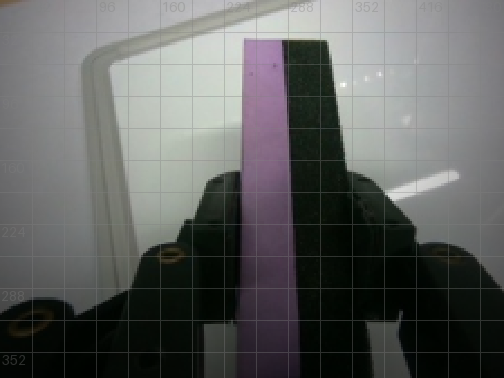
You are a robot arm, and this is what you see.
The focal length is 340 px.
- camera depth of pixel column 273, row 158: 9.4 centimetres
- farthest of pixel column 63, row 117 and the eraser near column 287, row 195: Pixel column 63, row 117
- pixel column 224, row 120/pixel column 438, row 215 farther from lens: Pixel column 224, row 120
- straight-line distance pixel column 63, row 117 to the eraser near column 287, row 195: 18.4 centimetres
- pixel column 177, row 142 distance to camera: 18.4 centimetres
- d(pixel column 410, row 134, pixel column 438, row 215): 4.4 centimetres
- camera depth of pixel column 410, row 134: 16.8 centimetres
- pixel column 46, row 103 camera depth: 22.3 centimetres
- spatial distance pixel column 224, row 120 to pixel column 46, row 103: 12.6 centimetres
